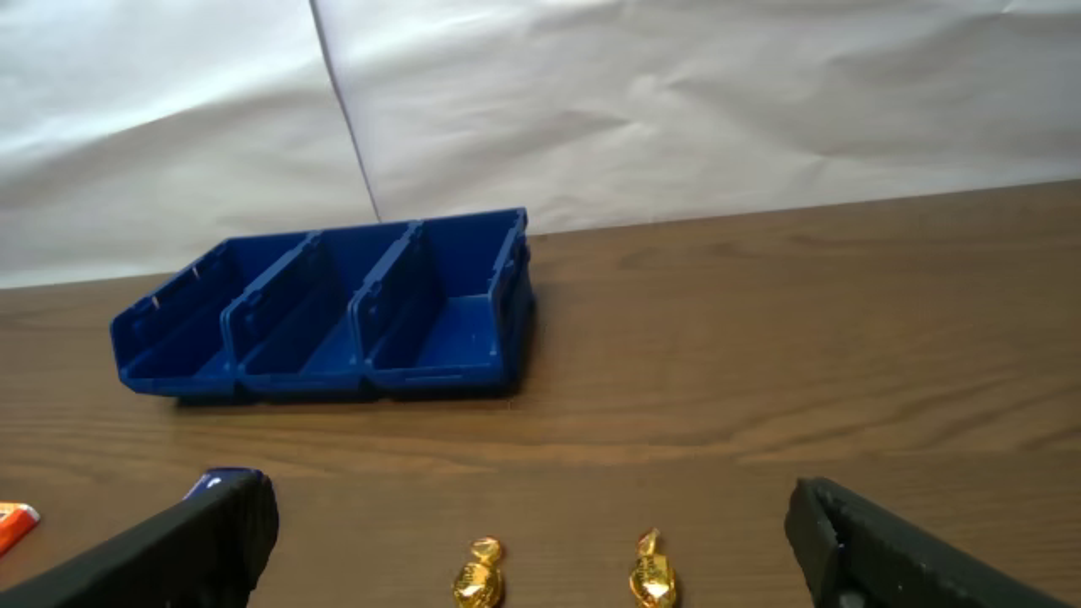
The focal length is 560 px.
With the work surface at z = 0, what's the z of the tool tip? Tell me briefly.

To bring its tips level with the work surface, the hand must descend 169 millimeters.

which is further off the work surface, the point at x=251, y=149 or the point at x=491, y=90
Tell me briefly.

The one that's higher is the point at x=491, y=90.

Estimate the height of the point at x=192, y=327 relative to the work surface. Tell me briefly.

The point at x=192, y=327 is 42 millimeters above the work surface.

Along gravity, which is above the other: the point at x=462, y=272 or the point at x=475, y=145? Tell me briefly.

Of the point at x=462, y=272 and the point at x=475, y=145, the point at x=475, y=145 is higher.

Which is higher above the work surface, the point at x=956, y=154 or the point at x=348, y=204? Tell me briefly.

Of the point at x=956, y=154 and the point at x=348, y=204, the point at x=348, y=204 is higher.

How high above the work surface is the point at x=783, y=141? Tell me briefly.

Measured up from the work surface, the point at x=783, y=141 is at 77 millimeters.

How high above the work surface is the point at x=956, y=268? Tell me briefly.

Measured up from the work surface, the point at x=956, y=268 is at 0 millimeters.

